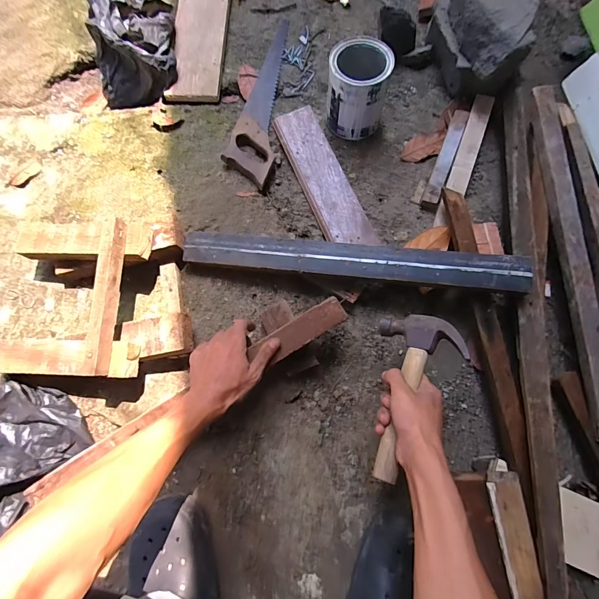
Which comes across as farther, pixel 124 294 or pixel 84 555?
pixel 124 294

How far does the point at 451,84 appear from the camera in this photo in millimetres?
703

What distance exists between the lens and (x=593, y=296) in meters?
0.545

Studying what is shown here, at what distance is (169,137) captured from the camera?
0.710 meters

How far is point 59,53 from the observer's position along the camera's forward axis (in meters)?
0.783

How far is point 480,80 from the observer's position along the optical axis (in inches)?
26.03

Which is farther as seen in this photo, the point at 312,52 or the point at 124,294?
the point at 312,52

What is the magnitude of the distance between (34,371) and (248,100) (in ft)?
2.037

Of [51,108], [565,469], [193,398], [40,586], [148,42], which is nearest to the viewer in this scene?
[40,586]

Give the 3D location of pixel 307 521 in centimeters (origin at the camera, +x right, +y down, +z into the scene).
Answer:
(1.2, 34.2, 53.7)

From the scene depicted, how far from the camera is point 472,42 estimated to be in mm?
625

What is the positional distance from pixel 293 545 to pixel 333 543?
0.061m

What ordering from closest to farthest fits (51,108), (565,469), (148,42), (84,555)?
(84,555)
(565,469)
(148,42)
(51,108)

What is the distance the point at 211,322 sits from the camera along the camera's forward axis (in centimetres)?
61.5

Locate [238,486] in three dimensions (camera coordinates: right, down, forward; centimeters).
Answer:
(-9.7, 29.8, 55.6)

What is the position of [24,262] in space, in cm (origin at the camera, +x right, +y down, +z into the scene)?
(-51.1, -6.8, 64.9)

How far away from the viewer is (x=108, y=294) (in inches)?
20.20

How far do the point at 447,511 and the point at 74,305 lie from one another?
0.653 metres

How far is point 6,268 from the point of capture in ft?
2.103

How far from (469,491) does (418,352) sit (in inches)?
8.72

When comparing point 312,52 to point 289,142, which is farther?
point 312,52

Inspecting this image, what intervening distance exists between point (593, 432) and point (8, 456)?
2.914 feet

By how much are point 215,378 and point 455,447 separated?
399 millimetres
